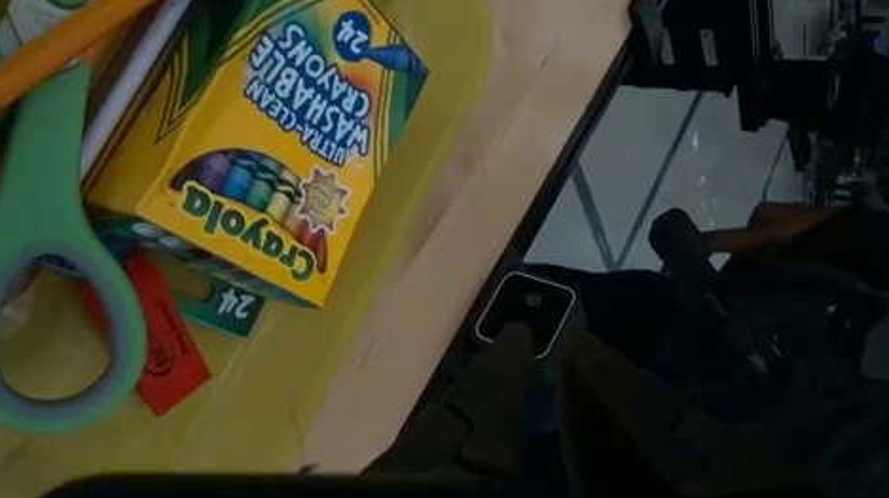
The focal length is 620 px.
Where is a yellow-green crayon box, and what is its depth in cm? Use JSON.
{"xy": [234, 186], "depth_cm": 17.1}
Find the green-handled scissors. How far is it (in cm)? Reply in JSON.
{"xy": [36, 226], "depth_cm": 14.0}
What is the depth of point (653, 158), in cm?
235.2
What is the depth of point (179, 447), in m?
0.202
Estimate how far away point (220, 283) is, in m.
0.201
